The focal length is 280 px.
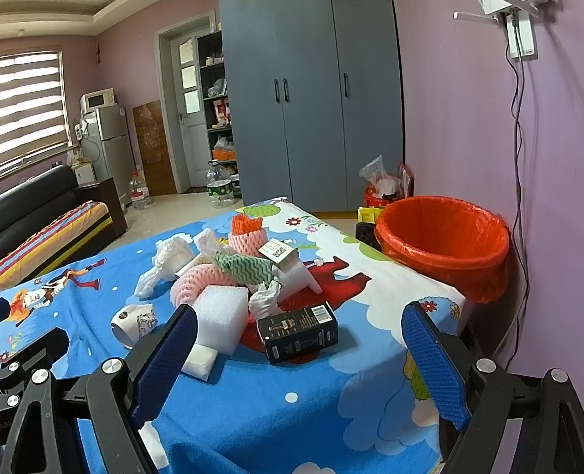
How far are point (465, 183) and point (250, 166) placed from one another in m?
1.610

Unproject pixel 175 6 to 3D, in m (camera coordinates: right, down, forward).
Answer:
(-1.401, -2.696, 2.291)

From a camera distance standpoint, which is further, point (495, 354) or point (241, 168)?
point (241, 168)

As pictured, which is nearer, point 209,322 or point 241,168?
point 209,322

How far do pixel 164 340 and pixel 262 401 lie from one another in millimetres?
210

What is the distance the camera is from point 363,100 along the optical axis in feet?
5.464

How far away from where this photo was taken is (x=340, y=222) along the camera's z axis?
203.1 cm

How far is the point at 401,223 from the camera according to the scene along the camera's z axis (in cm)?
56.5

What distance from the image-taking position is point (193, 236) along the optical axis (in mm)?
636

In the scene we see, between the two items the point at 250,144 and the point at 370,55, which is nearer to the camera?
the point at 370,55

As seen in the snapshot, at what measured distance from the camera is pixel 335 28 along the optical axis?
1.464 m

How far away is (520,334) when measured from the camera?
14.34 inches

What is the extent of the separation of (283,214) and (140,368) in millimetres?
629

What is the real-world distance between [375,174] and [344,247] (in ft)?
4.438

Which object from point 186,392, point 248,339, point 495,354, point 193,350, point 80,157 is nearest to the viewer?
point 186,392

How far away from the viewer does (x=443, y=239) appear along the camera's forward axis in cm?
59.1

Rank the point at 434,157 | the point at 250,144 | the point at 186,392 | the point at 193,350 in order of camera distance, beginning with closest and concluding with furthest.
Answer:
the point at 186,392
the point at 193,350
the point at 434,157
the point at 250,144

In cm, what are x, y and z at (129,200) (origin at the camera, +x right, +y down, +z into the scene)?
(-207.6, -45.1, 317.3)

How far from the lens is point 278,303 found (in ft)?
1.279

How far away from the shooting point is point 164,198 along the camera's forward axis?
128.45 inches

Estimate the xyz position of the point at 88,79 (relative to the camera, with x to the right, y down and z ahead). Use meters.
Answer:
(-2.777, -2.115, 2.658)

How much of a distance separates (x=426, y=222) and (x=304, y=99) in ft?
4.810

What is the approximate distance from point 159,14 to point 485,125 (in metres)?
3.686
